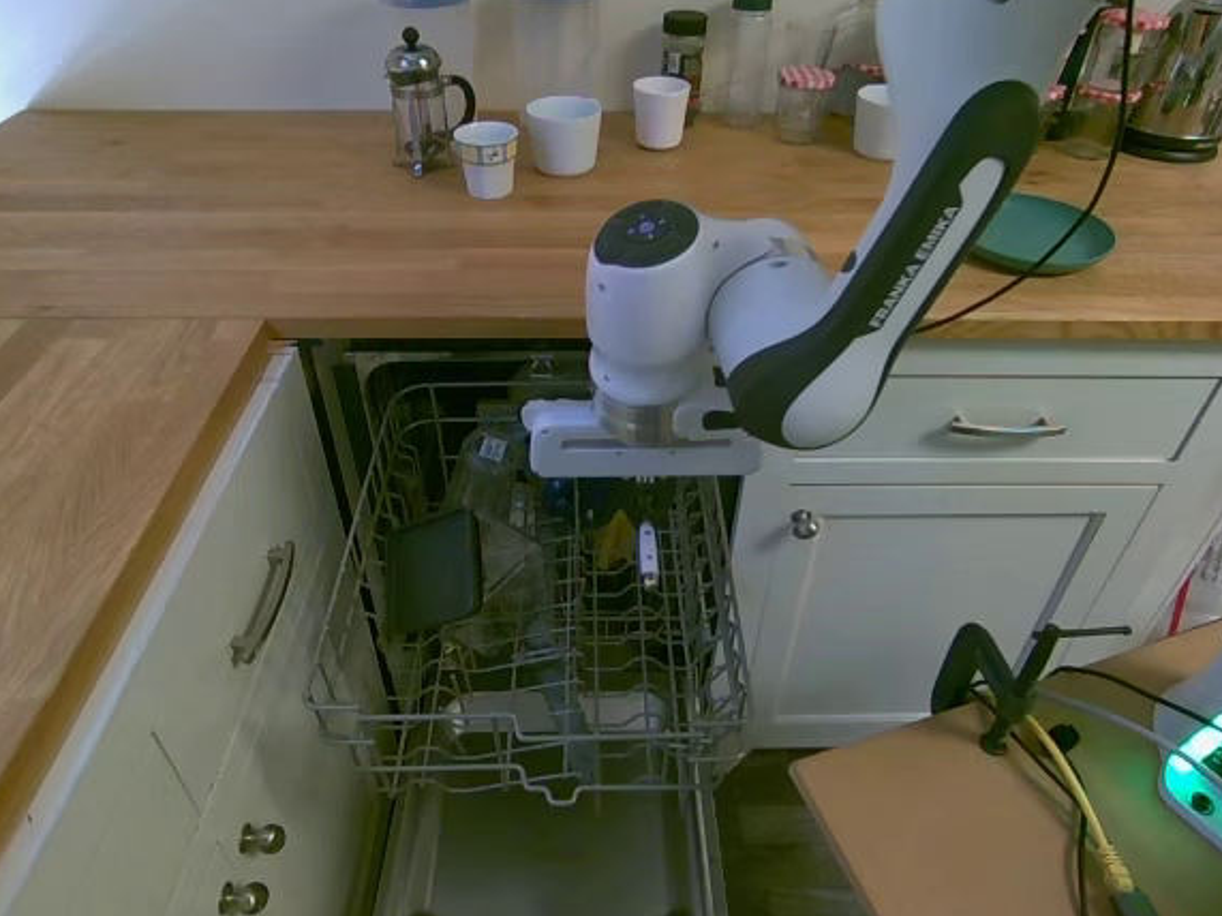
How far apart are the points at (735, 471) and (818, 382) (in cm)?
21.6
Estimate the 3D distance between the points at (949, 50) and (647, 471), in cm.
39.5
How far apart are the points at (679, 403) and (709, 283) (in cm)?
10.1
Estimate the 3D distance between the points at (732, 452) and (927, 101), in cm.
32.6
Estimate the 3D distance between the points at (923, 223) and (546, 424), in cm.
32.9
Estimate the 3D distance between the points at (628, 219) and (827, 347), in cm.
15.8
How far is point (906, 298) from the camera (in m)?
0.490
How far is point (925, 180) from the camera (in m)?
0.452
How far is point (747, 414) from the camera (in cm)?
54.3
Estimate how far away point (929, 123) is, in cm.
44.9
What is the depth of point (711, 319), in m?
0.595
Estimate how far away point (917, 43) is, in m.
0.452
